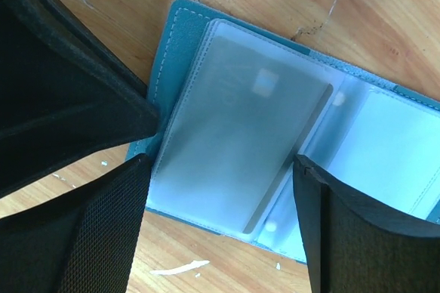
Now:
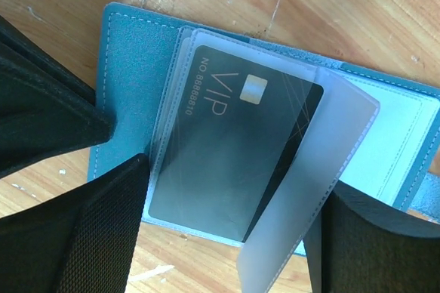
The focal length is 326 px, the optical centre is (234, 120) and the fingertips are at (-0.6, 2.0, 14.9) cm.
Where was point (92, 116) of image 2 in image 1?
[144, 109]
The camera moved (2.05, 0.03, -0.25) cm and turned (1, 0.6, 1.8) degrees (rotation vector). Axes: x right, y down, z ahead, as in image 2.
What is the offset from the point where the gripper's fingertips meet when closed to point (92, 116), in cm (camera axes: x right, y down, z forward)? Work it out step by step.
Match in image 1: (144, 109)
Lens distortion: small
With the camera's turn undone = (144, 109) rotated by (-1, -0.6, -1.8) degrees = (140, 118)
Shift in x = 140 - 92 = 48 px
Pixels from centre = 140 - 234 = -94 px
Depth = (focal length · move right - pixels from centre · move ahead) / shift = (326 · 2.05 - (-94) · (-0.25)) / 48 = (668.3 - 23.5) / 48 = 644.8 / 48 = 13.4 cm
Right of the camera = (x - centre x) · depth / focal length = (92 - 234) · 13.4 / 326 = -5.8 cm
Down from the camera = (y - centre y) · depth / focal length = (116 - 120) · 13.4 / 326 = -0.2 cm
Offset = (right, down, depth) - fingertips = (-5.8, -0.2, 13.4) - (-0.6, 2.0, 14.9) = (-5.2, -2.2, -1.5) cm
Would the fingertips close on that exact spot? no
